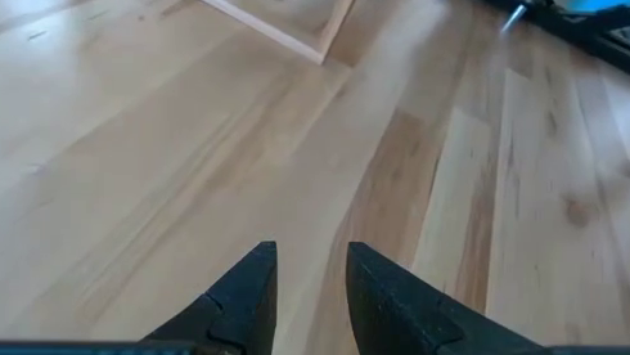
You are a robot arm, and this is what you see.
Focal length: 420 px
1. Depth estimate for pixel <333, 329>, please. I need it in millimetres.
roughly 184 mm
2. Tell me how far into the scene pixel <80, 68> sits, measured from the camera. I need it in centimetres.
roughly 23.2 cm
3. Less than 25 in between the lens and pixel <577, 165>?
yes
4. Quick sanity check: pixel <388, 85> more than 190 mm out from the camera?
yes
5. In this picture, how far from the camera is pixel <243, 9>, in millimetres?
roughly 337 mm
